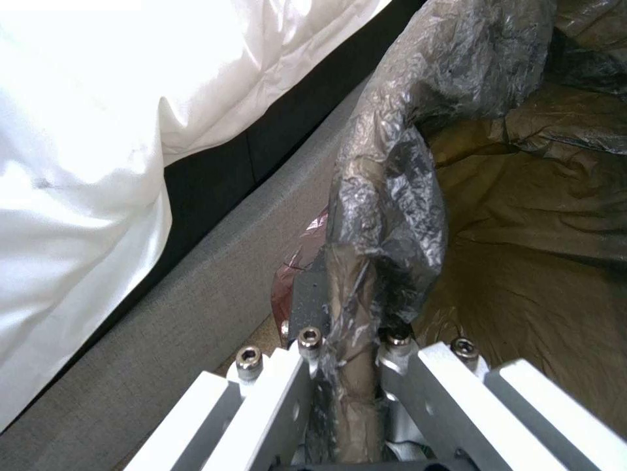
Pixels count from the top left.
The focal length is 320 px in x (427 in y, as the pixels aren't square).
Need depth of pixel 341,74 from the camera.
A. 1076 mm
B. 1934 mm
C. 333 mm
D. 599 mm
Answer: D
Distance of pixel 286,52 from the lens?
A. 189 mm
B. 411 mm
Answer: B
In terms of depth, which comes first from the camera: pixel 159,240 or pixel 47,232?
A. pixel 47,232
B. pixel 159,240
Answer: A
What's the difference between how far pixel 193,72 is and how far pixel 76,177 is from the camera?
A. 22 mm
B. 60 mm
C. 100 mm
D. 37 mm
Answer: B
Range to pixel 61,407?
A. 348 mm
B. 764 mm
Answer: A
